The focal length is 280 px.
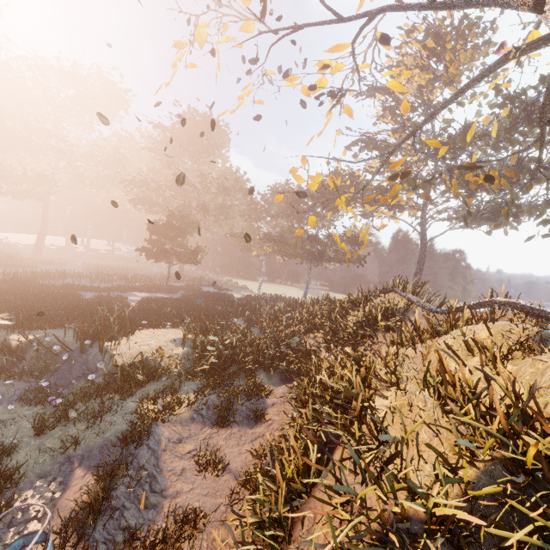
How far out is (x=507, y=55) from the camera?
808 cm

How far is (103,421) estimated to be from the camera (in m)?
8.21

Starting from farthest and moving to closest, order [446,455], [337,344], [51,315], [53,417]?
[51,315] > [337,344] > [53,417] > [446,455]

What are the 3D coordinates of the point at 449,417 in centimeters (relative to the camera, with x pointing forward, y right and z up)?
(529, 335, -274)

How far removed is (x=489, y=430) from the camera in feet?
13.2

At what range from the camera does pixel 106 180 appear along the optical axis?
49.9 metres

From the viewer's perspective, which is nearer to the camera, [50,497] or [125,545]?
[125,545]

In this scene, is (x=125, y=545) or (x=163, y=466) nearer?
(x=125, y=545)

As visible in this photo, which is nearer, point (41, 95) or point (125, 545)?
point (125, 545)

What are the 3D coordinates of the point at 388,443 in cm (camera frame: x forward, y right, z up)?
(557, 229, -342)

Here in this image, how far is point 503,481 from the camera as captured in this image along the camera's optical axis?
13.5 ft

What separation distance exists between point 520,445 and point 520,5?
10839 millimetres

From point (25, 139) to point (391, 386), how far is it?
2311 inches

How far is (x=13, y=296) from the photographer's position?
19.4m

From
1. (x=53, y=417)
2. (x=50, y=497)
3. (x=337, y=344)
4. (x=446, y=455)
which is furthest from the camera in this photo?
(x=337, y=344)

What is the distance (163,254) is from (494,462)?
2908 cm

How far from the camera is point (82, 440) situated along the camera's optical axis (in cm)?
768

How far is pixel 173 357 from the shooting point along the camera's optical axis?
42.2ft

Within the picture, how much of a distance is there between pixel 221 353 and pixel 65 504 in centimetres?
743

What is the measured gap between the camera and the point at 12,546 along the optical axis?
4020mm

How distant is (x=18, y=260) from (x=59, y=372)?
1545 inches

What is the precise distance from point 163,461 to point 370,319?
9162 millimetres

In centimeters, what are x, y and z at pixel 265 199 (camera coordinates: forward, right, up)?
(4834, -159, 1322)
